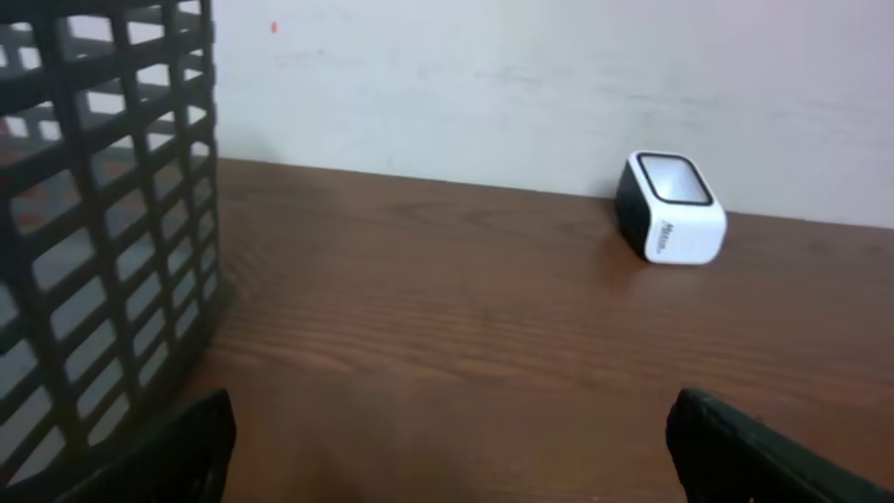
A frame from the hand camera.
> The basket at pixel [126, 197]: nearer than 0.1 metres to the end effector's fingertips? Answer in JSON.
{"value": false}
